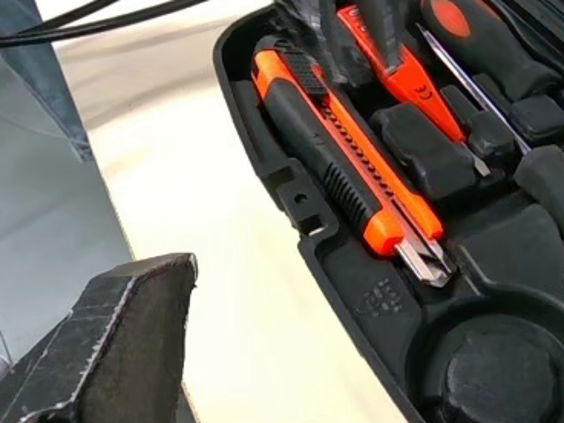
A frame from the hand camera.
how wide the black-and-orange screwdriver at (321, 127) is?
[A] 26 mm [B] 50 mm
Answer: A
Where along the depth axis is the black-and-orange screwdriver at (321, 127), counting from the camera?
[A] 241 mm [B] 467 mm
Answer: A
